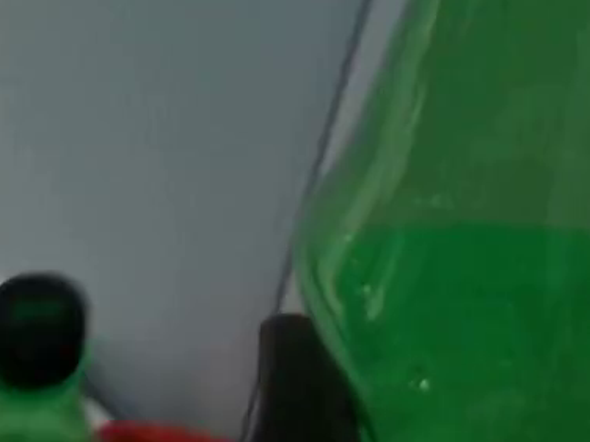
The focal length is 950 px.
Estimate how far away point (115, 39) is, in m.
0.480
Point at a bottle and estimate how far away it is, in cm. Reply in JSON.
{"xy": [22, 422], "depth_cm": 26.8}
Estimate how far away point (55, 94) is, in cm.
52.4
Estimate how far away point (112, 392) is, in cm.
56.2
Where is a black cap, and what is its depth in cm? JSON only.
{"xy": [36, 312], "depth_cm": 26.4}
